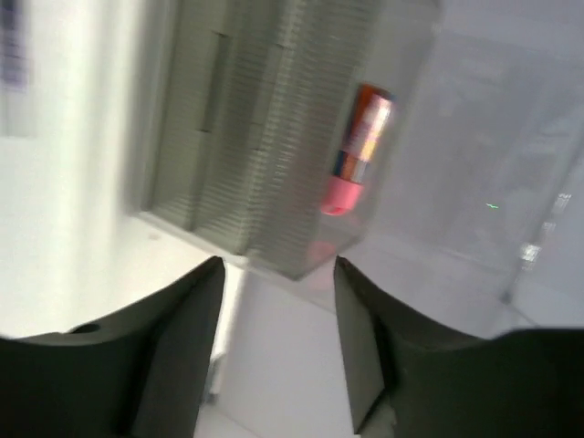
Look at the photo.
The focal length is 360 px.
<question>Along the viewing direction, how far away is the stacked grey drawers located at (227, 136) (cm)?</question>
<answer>~25.5 cm</answer>
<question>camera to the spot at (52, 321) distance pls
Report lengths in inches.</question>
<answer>~10.8 in</answer>
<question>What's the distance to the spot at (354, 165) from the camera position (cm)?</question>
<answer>~34.2 cm</answer>
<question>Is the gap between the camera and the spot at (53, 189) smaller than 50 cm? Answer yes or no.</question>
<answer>Yes</answer>
